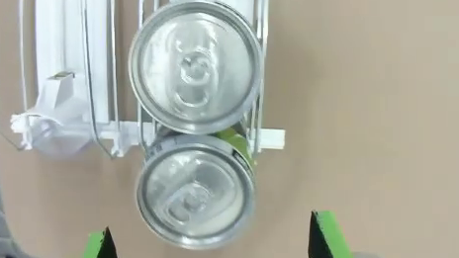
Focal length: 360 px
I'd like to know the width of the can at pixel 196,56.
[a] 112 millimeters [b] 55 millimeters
b
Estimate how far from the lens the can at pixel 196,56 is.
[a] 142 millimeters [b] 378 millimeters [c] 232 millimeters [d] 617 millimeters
a
